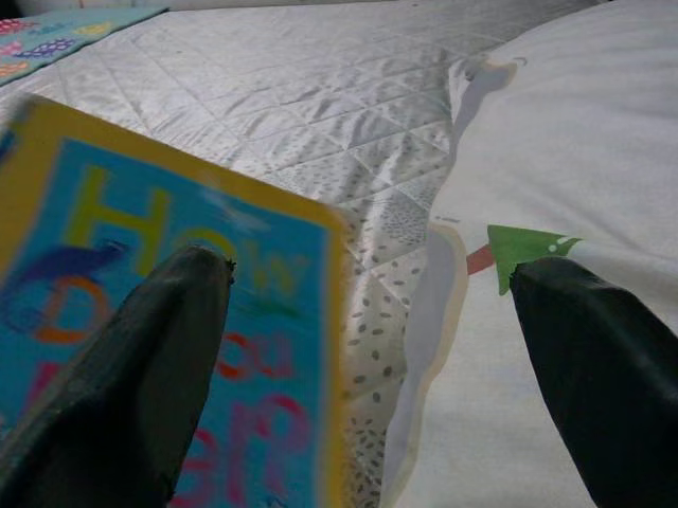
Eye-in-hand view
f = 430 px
The spot at x=271, y=211 is how far from the camera?
Answer: ~26.1 centimetres
In this picture, how far from the camera is the spot at x=511, y=262?
Answer: ~19.0 centimetres
Give me the range from the camera to the spot at x=569, y=118.
Answer: ~23.7 centimetres
how far away is the spot at x=53, y=250 from the camera in this shot
Answer: ~18.3 centimetres
the camera and the spot at x=415, y=446 more than 10 centimetres apart? Write 1 for yes and 0 for no.
Answer: 1
Where along the depth axis is the spot at x=632, y=66, counting from the camera?
Answer: ~24.6 centimetres
What distance is there between the spot at x=632, y=66 and the spot at x=53, y=250?
Answer: ~31.4 centimetres
how far apart the spot at x=411, y=38 and the spot at x=511, y=262
Answer: ~87.7 centimetres
